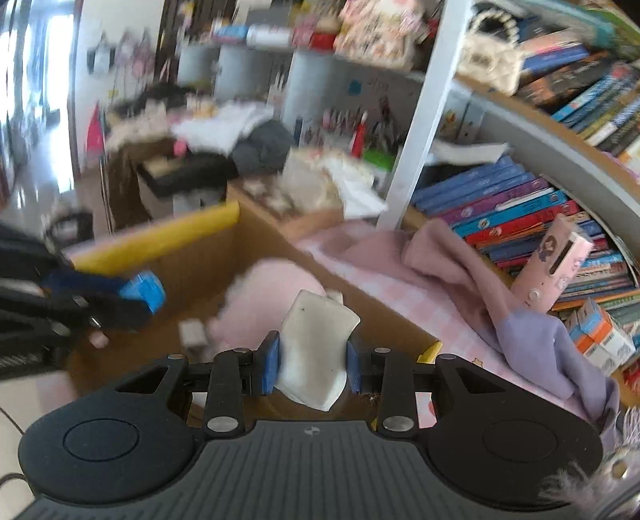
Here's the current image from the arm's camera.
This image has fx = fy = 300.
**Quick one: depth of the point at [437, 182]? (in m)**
0.54 m

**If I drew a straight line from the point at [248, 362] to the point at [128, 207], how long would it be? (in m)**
0.71 m

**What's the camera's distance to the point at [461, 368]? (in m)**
0.08 m

